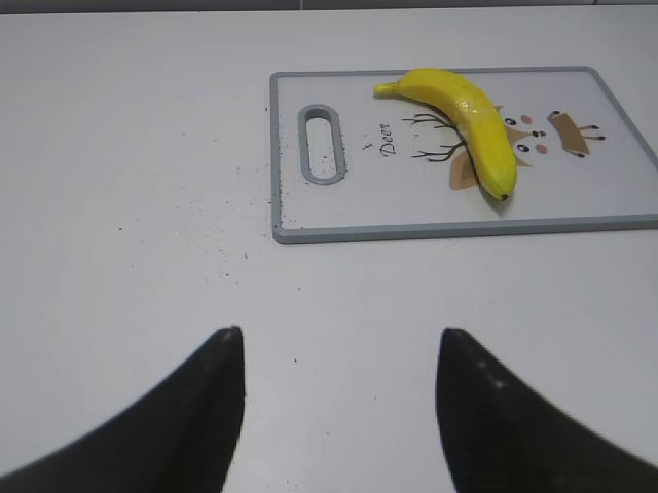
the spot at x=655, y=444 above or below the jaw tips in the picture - below
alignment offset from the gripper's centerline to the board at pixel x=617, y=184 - right: 24.9 cm and down: 4.5 cm
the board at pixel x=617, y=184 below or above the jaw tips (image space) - above
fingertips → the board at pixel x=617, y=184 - 42.1 cm
